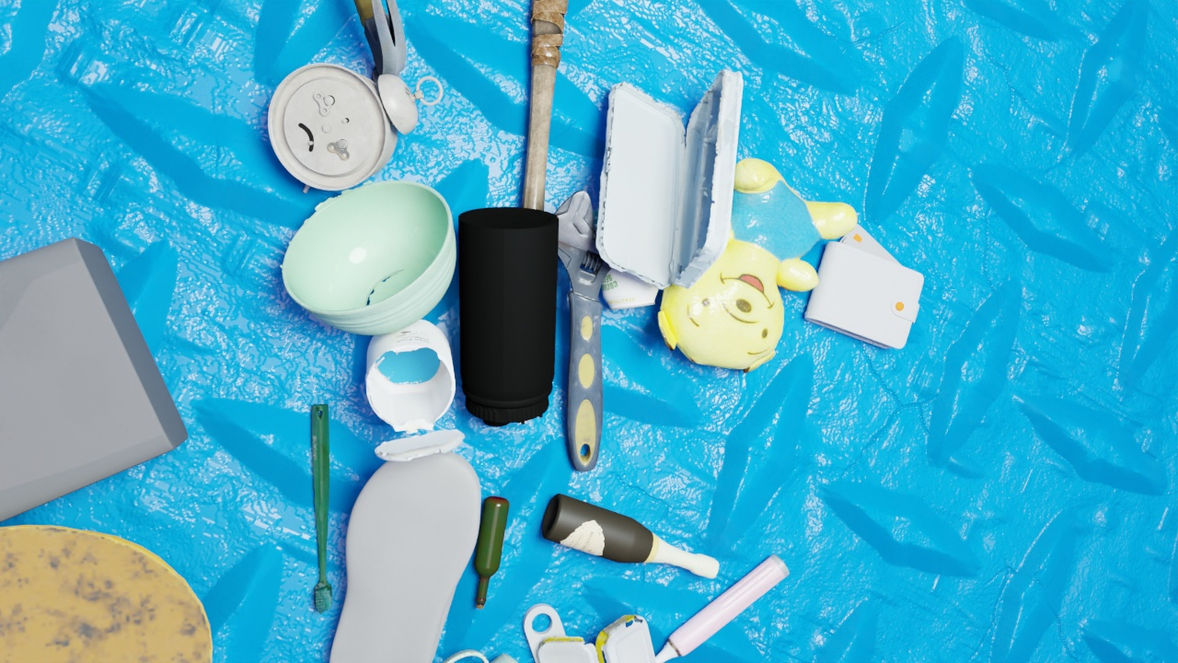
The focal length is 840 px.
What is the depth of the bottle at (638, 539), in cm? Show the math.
Opposite edges: (544, 513), (718, 572)
Real span across the line of sight ≈ 18.1 cm
Apparent span = √((718 - 544)² + (572 - 513)²) = 184 px
Distance = focal length · real span / apparent span = 840 · 18.1 / 184 = 82.6 cm
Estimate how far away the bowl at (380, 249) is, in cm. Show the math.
Opposite edges: (282, 260), (456, 260)
Real span across the line of sight ≈ 15.1 cm
Apparent span = 456 - 282 = 174 px
Distance = focal length · real span / apparent span = 840 · 15.1 / 174 = 72.9 cm
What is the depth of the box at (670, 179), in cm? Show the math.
Opposite edges: (716, 77), (698, 279)
Real span across the line of sight ≈ 18.6 cm
Apparent span = √((716 - 698)² + (279 - 77)²) = 203 px
Distance = focal length · real span / apparent span = 840 · 18.6 / 203 = 77.0 cm
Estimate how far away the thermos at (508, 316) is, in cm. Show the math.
Opposite edges: (508, 207), (508, 423)
Real span across the line of sight ≈ 19.3 cm
Apparent span = 423 - 207 = 216 px
Distance = focal length · real span / apparent span = 840 · 19.3 / 216 = 75.1 cm
